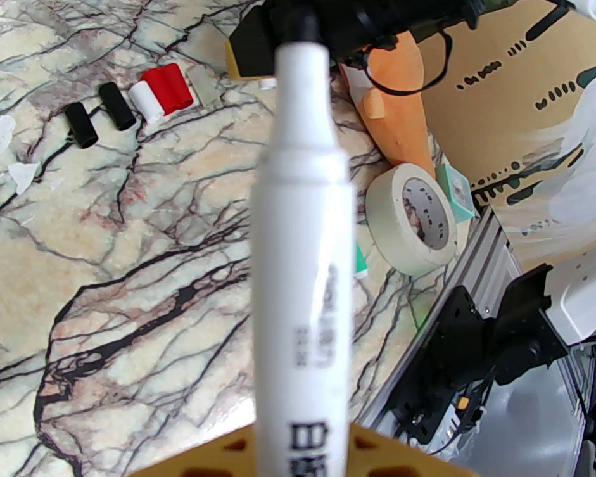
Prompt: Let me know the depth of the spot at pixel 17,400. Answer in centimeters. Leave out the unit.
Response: 18.2

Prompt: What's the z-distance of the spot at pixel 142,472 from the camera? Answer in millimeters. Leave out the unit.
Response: 65

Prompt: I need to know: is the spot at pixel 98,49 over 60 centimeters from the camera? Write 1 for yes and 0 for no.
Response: 0

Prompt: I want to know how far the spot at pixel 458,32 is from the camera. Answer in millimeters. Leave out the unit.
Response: 534

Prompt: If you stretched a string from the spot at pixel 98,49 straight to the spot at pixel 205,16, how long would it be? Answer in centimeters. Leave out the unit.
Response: 13.3

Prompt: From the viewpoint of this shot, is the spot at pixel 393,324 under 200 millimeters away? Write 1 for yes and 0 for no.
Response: 0

